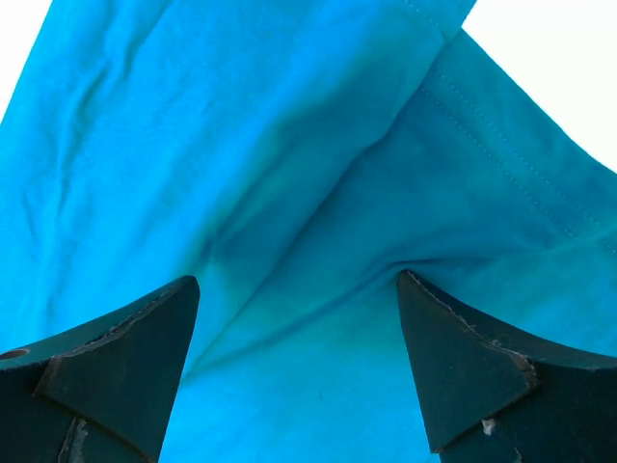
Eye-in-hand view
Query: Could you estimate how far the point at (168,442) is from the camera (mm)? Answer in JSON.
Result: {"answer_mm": 208}
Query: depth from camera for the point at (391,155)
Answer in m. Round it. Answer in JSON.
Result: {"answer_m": 0.14}
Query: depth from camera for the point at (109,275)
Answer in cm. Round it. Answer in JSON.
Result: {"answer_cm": 18}
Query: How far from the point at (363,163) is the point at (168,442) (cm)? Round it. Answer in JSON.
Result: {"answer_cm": 18}
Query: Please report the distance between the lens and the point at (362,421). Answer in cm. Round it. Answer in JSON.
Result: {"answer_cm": 18}
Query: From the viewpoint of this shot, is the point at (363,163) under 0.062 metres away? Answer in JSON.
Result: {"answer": false}
